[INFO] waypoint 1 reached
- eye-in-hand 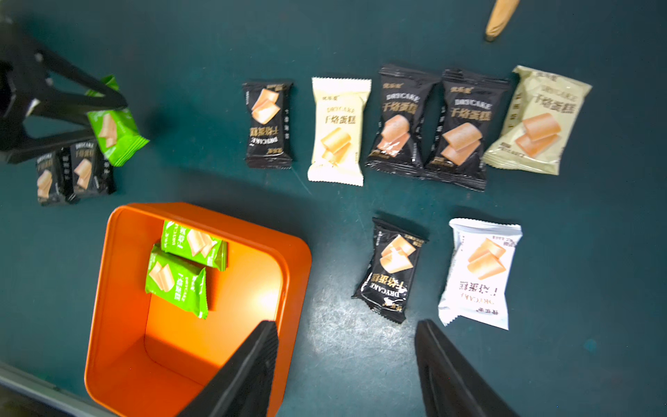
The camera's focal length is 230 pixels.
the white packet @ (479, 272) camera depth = 199 mm
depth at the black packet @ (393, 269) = 212 mm
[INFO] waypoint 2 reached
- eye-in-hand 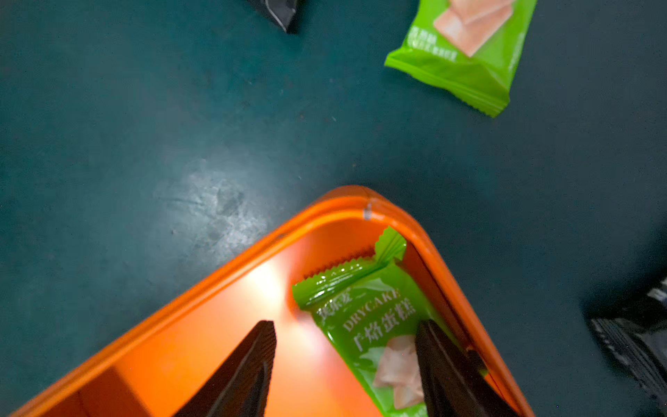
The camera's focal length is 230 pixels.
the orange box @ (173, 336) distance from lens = 118 mm
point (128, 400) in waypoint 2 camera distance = 122 mm
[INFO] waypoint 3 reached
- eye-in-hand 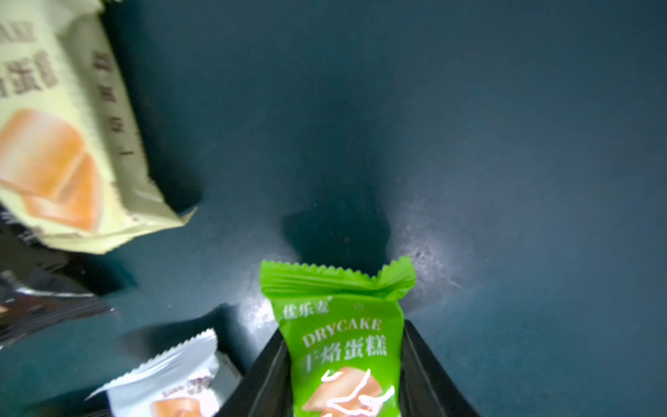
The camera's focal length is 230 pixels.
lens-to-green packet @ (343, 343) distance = 72 mm
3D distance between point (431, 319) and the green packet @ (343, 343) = 56 mm
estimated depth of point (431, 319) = 108 mm
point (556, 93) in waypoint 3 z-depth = 81 mm
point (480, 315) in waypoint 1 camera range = 200 mm
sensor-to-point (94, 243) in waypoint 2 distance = 119 mm
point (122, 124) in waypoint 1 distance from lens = 231 mm
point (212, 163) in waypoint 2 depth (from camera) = 114 mm
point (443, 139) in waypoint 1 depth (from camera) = 203 mm
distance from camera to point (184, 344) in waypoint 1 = 275 mm
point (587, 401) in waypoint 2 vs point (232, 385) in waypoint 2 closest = point (232, 385) in waypoint 2
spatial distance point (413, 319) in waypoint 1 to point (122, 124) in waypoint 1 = 336 mm
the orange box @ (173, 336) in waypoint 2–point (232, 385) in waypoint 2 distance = 68 mm
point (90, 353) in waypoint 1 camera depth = 230 mm
